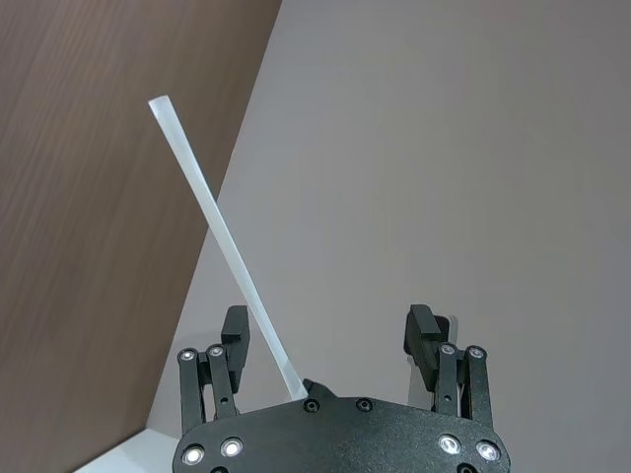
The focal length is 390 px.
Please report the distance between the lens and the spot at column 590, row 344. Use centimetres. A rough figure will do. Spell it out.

Sixty-three centimetres.

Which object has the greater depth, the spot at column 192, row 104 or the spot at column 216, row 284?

The spot at column 216, row 284.

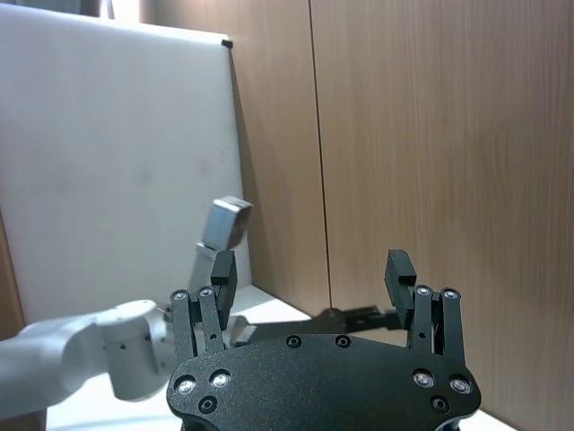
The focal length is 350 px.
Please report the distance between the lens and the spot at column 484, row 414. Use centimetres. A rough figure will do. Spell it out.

Forty-six centimetres.

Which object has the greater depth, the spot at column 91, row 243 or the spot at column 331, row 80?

The spot at column 91, row 243.

